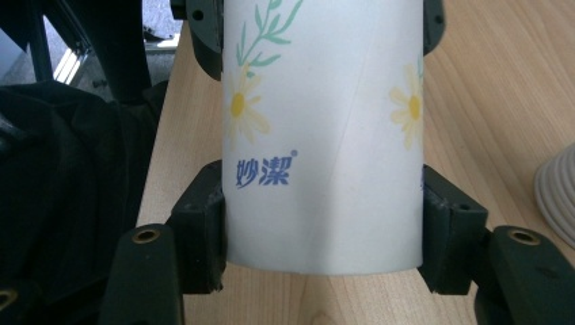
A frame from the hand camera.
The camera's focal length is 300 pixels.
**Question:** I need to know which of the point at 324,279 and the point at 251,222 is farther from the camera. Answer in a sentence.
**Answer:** Of the point at 324,279 and the point at 251,222, the more distant from the viewpoint is the point at 324,279.

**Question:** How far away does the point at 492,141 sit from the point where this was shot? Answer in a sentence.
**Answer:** The estimated depth of the point at 492,141 from the camera is 0.197 m.

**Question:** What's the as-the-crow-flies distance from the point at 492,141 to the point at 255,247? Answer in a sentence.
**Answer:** The point at 492,141 and the point at 255,247 sit about 0.197 m from each other.

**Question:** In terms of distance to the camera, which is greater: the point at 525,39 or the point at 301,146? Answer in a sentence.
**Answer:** Between the point at 525,39 and the point at 301,146, the one lying at greater depth is the point at 525,39.

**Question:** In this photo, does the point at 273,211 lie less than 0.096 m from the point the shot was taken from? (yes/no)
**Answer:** yes

